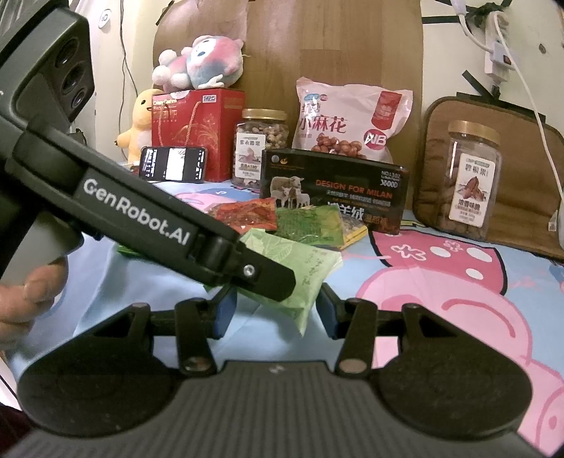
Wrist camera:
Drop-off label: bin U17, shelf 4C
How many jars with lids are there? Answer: There are two jars with lids.
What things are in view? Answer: There are small packets, two jars, a red box, a black box, a pink and white bag, plush toys and a patterned cloth.
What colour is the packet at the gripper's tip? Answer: The packet at the gripper's tip is light green.
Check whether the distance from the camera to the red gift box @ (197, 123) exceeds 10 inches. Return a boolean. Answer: true
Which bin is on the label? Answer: The label says bin U17.
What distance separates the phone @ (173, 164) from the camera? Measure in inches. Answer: approximately 20.3 inches
